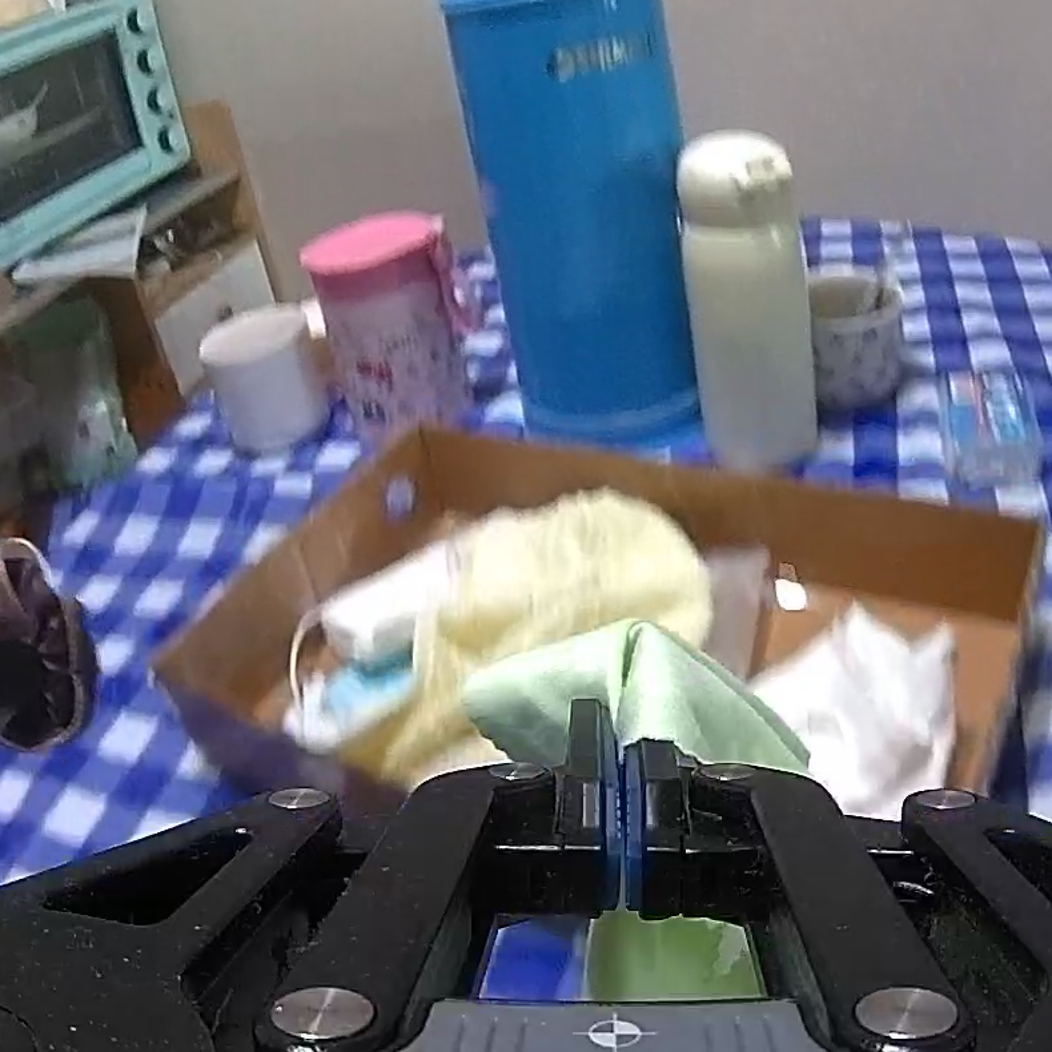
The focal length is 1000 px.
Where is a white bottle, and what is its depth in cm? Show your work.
Pixel: (745, 265)
Edges: (689, 306), (805, 293)
Apparent size = sqrt((805 - 689)^2 + (306 - 293)^2) = 117 px
Physical size ≈ 6.4 cm
Depth = focal length * physical size / apparent size = 1000 * 6.4 / 117 = 54.7 cm
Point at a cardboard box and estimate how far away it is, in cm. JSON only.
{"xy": [922, 566], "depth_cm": 44.1}
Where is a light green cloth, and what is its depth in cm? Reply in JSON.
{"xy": [649, 674], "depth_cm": 13.4}
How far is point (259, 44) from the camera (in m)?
1.29
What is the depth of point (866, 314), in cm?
59.4
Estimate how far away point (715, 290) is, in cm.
52.4
